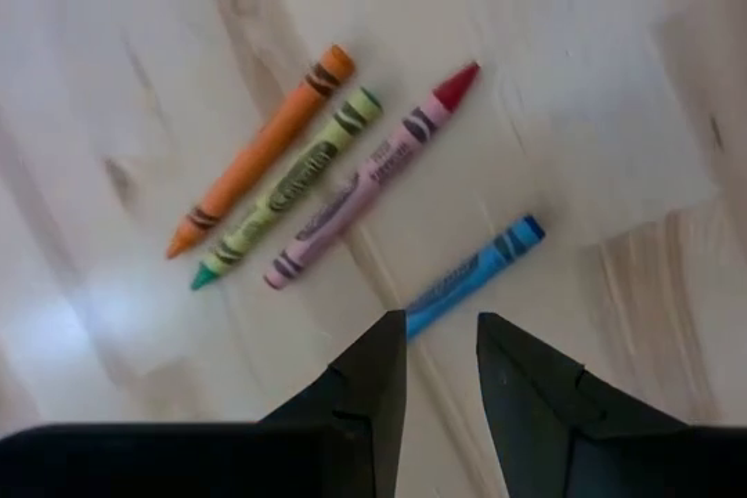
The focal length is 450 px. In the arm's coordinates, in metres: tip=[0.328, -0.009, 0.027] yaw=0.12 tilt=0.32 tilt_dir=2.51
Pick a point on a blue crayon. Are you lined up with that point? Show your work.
Blue crayon: pixel (471, 274)
Spot straight below the gripper: (458, 304)
Error right in the picture ≈ 0.003 m
Error up in the picture ≈ 0.010 m
Picture right, in the arm's axes = (cos(yaw), sin(yaw)) = (cos(0.12), sin(0.12)) = (0.993, 0.120)
Picture up, in the arm's axes = (-sin(yaw), cos(yaw)) = (-0.120, 0.993)
Move = error right * picture right + error up * picture up = 0.003 * (0.993, 0.120) + 0.010 * (-0.120, 0.993) = (0.002, 0.010) m
Goal = tip + move = (0.328, -0.009) + (0.002, 0.010) = (0.330, 0.001) m
Distance to move = sqrt(0.002^2 + 0.010^2) = 0.010 m
Lined up (within 0.02 m)? 0.010 < 0.02, so yes
